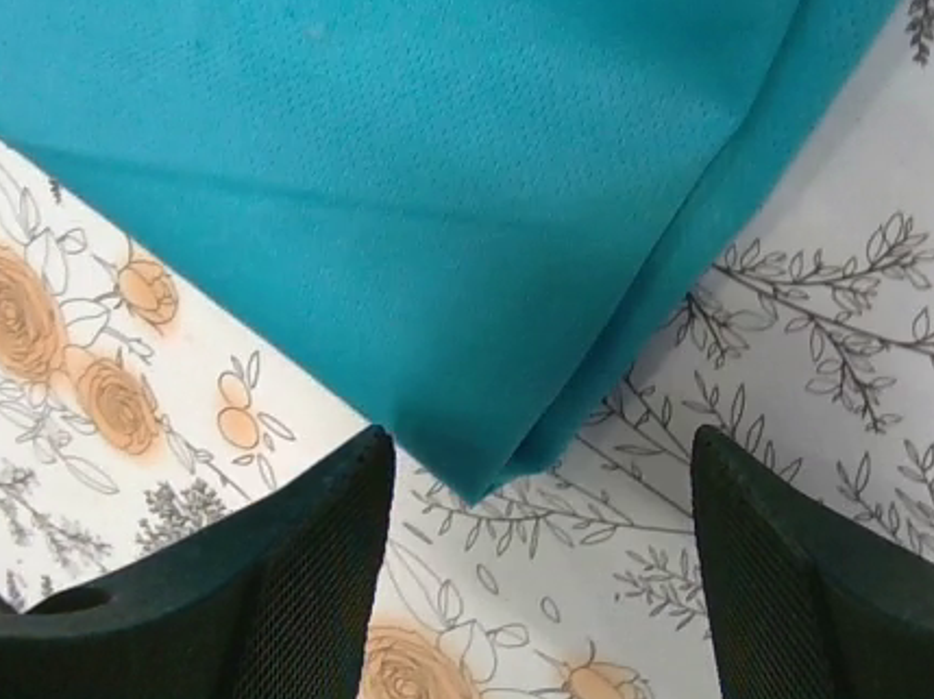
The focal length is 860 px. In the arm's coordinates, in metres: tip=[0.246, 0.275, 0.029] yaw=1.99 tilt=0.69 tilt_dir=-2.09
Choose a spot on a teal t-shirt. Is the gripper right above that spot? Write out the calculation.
Teal t-shirt: pixel (482, 131)
Spot straight below the gripper: (561, 426)
Gap right in the picture ≈ -0.010 m
Gap up in the picture ≈ 0.053 m
Picture right, in the arm's axes = (cos(yaw), sin(yaw)) = (cos(1.99), sin(1.99)) = (-0.407, 0.913)
Picture up, in the arm's axes = (-sin(yaw), cos(yaw)) = (-0.913, -0.407)
Move = gap right · picture right + gap up · picture up = -0.010 · (-0.407, 0.913) + 0.053 · (-0.913, -0.407) = (-0.044, -0.031) m
Goal = tip + move = (0.246, 0.275) + (-0.044, -0.031) = (0.202, 0.244) m
Distance to move = √((-0.044)² + (-0.031)²) = 0.054 m
Lined up (within 0.02 m)? 0.054 ≥ 0.02, so no
